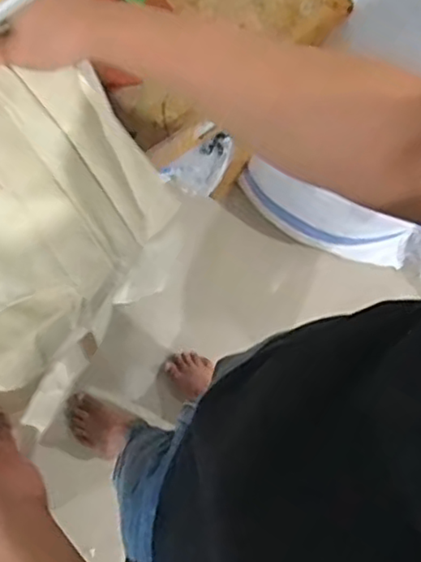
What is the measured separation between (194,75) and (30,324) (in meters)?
0.215

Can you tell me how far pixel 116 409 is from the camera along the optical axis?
140.3 cm

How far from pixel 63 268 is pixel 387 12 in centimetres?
50.0

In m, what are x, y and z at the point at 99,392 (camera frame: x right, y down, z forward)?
(-0.253, 0.248, 1.400)

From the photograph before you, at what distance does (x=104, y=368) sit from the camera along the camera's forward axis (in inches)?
55.77

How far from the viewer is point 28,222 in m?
0.466

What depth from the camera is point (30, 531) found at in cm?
40.9

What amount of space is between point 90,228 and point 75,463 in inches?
38.72

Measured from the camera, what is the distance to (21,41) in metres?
0.463

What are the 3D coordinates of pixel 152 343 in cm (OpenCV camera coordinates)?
(-13.9, 14.4, 145.9)

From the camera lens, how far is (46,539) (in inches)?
16.32

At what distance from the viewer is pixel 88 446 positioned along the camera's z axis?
1.365 meters

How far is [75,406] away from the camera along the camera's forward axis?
138.0cm

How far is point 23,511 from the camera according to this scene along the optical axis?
1.370 feet

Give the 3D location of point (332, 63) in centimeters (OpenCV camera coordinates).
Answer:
(7.6, -13.9, 41.7)
